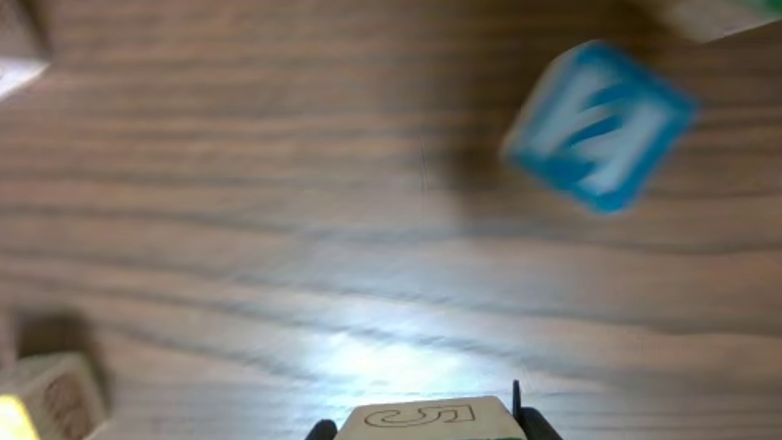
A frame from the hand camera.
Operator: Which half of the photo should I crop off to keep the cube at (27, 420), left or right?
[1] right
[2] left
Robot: [1]
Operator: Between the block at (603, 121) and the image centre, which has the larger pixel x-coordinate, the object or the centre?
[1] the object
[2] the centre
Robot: [1]
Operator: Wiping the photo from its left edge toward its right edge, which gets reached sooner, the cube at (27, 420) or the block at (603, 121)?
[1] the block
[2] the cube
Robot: [2]
